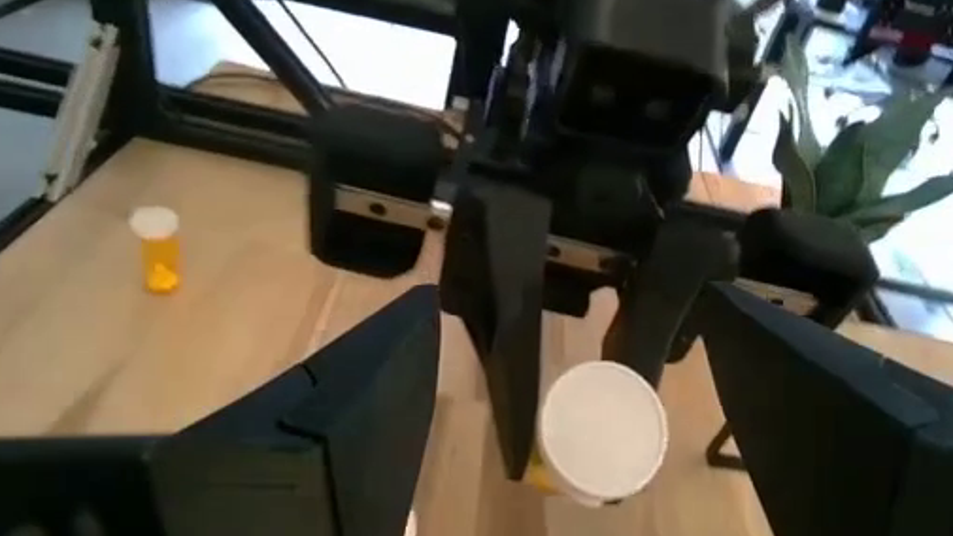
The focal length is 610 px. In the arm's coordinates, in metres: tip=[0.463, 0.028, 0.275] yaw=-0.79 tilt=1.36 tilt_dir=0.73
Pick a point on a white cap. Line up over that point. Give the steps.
White cap: pixel (601, 431)
Spot straight below the gripper: (538, 423)
Error right in the picture ≈ 0.013 m
Error up in the picture ≈ 0.000 m
Picture right, in the arm's axes = (cos(yaw), sin(yaw)) = (cos(-0.79), sin(-0.79)) = (0.704, -0.710)
Picture up, in the arm's axes = (-sin(yaw), cos(yaw)) = (0.710, 0.704)
Move = error right × picture right + error up × picture up = 0.013 × (0.704, -0.710) + 0.000 × (0.710, 0.704) = (0.009, -0.009) m
Goal = tip + move = (0.463, 0.028) + (0.009, -0.009) = (0.472, 0.019) m
Distance to move = √(0.009² + (-0.009)²) = 0.013 m
Lined up already (within 0.02 m)? 0.013 < 0.02, so yes
